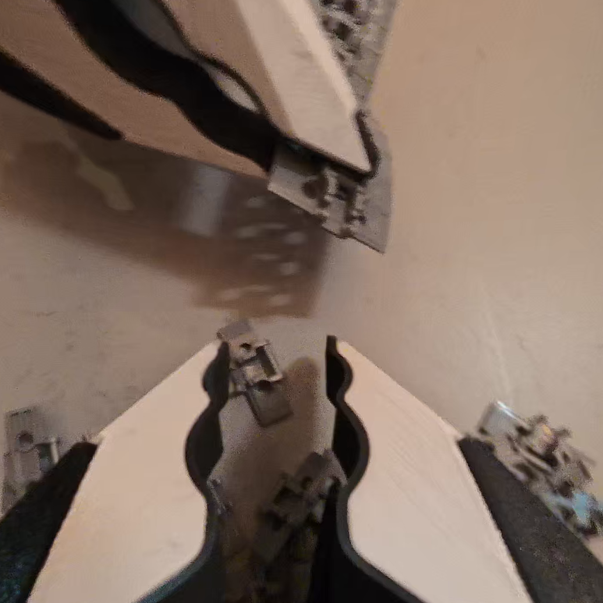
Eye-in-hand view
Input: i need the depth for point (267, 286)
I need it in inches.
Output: It's about 7.0 in away.
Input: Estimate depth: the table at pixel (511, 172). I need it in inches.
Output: Depth: 7.7 in.
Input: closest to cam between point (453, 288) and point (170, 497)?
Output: The closer one is point (170, 497).
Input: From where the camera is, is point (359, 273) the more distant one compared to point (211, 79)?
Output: yes
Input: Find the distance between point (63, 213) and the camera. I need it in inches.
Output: The depth is 7.3 in.
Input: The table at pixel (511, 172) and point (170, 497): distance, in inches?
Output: Approximately 6.9 in.
